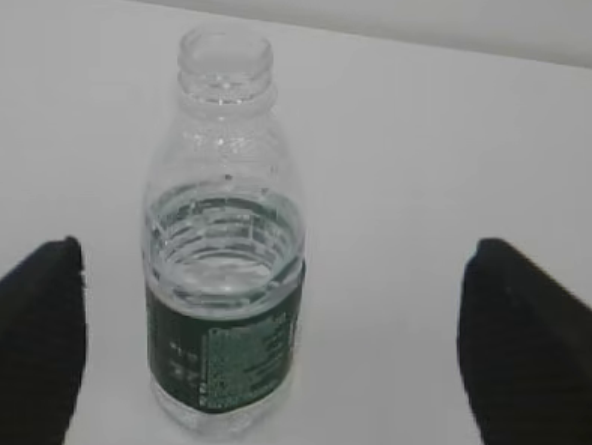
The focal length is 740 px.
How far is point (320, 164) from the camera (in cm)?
45.1
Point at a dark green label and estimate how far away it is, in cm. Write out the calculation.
Position in the image: (218, 367)
Opposite edges: (148, 352), (293, 345)
Apparent size = √((293 − 148)² + (352 − 345)²) = 145 px
True size ≈ 5.6 cm
Depth = focal length × true size ÷ apparent size = 740 × 5.6 ÷ 145 = 28.6 cm
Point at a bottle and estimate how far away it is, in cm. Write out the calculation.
Position in the image: (224, 263)
Opposite edges: (143, 231), (304, 231)
Apparent size = 304 − 143 = 161 px
True size ≈ 5.7 cm
Depth = focal length × true size ÷ apparent size = 740 × 5.7 ÷ 161 = 26.2 cm
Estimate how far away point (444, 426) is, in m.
0.32
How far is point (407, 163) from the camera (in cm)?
45.8
